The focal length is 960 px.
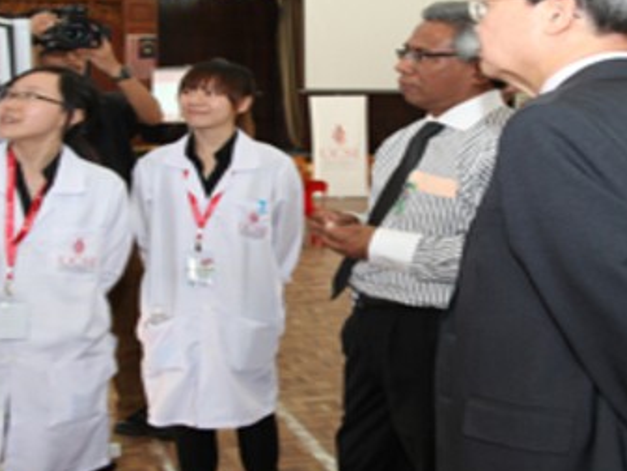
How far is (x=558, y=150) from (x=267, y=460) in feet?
7.44

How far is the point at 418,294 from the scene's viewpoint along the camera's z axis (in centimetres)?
224

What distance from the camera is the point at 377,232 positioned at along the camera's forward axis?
7.13 ft

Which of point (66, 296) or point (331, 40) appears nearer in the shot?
point (66, 296)

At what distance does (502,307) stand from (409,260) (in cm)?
82

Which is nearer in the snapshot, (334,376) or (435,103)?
(435,103)

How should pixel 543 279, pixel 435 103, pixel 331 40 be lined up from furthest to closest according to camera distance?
pixel 331 40
pixel 435 103
pixel 543 279

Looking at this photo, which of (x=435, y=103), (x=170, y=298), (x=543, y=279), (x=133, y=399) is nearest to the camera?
(x=543, y=279)

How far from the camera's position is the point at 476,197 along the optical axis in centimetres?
216

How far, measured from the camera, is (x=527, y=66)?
1.44 metres

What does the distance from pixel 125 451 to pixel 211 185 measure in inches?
56.5

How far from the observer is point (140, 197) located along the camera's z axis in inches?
133

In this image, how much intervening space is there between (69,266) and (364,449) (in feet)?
2.92

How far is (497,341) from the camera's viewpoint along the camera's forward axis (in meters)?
1.32

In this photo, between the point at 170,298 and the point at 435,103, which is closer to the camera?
the point at 435,103

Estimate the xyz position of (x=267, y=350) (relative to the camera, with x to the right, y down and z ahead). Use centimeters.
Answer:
(-15, 39, 329)

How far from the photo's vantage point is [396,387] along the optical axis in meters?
2.34

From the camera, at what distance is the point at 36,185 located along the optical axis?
2549 mm

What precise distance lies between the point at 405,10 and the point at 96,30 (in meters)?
12.2

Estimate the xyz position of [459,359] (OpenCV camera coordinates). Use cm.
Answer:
(22, 18, 140)

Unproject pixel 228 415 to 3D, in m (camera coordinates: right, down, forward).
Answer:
(-0.27, 0.58, 3.15)

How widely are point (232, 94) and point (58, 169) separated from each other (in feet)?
2.91

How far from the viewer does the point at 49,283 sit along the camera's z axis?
2470 mm
